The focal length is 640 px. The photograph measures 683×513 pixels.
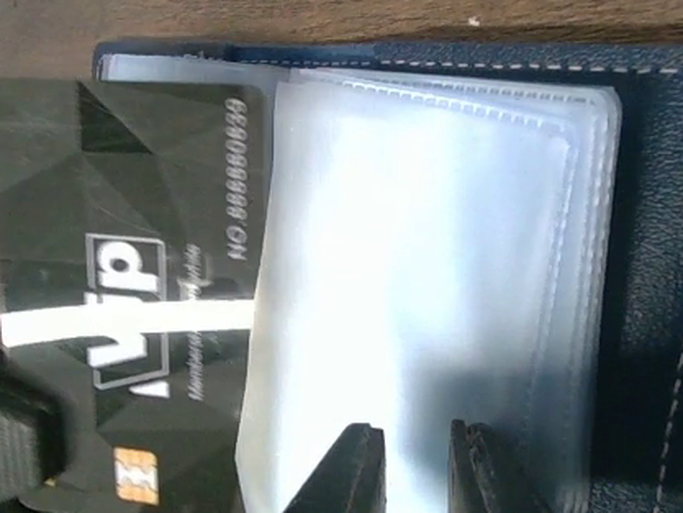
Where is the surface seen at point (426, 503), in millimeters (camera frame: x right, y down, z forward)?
(13, 38, 99)

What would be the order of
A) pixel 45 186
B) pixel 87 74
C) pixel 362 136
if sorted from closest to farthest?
pixel 362 136, pixel 45 186, pixel 87 74

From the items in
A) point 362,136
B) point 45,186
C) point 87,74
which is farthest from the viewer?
point 87,74

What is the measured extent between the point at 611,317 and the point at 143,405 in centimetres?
8.6

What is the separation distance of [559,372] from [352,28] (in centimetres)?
7.2

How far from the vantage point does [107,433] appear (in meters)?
0.127

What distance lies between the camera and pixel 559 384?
0.270 ft

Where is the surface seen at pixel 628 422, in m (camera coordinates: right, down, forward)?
(0.037, 0.022, 0.080)

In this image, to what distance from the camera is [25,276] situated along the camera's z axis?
0.124 m

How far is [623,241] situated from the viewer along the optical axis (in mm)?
80

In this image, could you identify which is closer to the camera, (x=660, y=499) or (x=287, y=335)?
(x=660, y=499)

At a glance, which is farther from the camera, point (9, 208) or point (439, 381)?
point (9, 208)

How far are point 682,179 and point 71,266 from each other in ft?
0.337

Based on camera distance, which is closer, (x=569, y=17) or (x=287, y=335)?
(x=569, y=17)

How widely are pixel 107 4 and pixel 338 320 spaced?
0.403ft

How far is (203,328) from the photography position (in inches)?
4.62

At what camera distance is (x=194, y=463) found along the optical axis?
0.123 metres

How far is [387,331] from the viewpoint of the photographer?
99 millimetres

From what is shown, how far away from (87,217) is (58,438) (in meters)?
0.044

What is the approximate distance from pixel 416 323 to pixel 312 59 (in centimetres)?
5.5

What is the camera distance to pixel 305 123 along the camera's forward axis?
0.104 m

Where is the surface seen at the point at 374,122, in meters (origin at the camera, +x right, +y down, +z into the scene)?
(0.005, -0.020, 0.095)

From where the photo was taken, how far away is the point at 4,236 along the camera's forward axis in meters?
0.123
